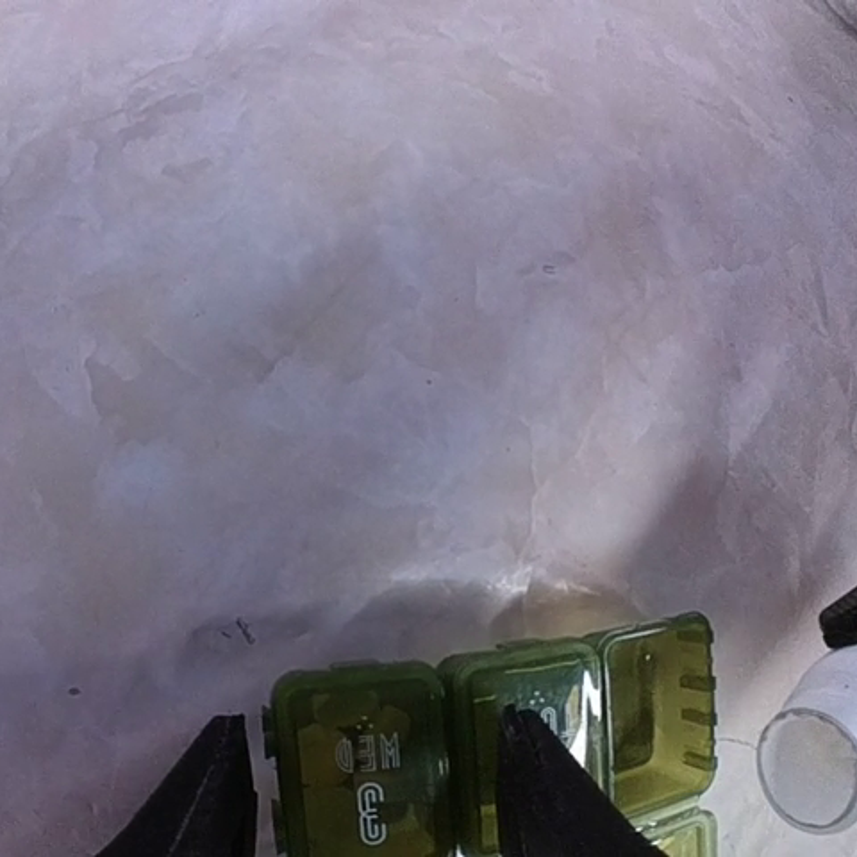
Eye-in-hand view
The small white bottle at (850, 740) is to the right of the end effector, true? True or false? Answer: True
